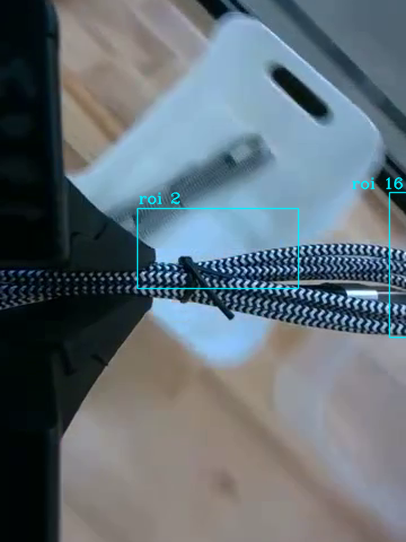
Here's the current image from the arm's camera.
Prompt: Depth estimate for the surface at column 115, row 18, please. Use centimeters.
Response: 29.5 cm

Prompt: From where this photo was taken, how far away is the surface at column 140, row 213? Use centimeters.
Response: 25.3 cm

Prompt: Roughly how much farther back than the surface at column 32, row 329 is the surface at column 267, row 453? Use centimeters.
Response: 21.6 cm

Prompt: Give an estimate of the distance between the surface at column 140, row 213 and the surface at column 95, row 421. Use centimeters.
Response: 14.7 cm

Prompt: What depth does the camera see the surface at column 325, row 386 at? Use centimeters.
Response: 30.1 cm

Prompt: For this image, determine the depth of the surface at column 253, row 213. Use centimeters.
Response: 29.3 cm

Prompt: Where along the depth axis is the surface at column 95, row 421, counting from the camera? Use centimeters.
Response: 25.6 cm

